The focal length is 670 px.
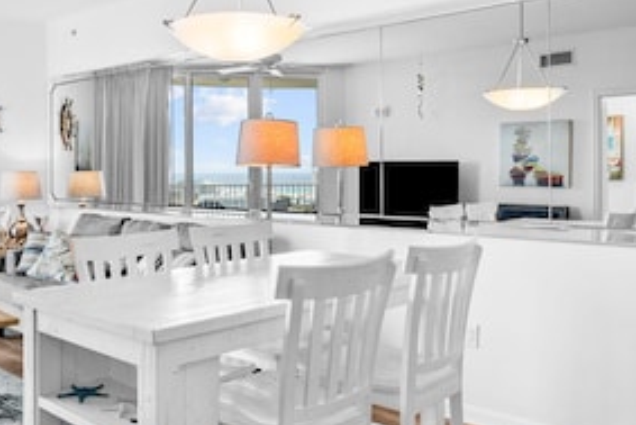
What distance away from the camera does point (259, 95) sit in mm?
4356

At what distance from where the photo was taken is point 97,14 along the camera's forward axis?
5493 mm

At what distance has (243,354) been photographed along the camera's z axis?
2521 millimetres

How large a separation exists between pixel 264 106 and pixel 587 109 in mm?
1985

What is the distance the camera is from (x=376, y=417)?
3.48 metres

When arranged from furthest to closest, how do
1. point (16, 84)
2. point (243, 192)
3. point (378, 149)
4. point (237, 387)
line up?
point (16, 84) → point (243, 192) → point (378, 149) → point (237, 387)

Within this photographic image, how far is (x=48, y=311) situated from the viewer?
1873mm

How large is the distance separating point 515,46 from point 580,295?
1.17m

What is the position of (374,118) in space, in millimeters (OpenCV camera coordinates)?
(290, -526, 3749)

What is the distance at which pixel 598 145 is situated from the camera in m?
3.06

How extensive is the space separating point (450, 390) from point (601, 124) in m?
1.41

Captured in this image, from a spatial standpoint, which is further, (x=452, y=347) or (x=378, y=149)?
(x=378, y=149)

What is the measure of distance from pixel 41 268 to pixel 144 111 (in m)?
1.43

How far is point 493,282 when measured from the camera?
10.9 ft

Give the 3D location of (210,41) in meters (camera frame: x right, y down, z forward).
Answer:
(-0.40, -0.62, 2.36)

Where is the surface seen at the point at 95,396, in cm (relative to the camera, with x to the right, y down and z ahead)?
(-68, 56, 200)

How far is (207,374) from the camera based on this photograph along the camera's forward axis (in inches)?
69.1

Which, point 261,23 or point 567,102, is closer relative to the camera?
point 261,23

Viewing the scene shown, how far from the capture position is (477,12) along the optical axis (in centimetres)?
333

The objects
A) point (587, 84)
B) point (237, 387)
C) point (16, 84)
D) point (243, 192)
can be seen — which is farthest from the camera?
point (16, 84)

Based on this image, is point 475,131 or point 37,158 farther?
point 37,158

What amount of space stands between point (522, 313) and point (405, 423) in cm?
126

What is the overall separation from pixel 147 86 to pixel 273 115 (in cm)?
135
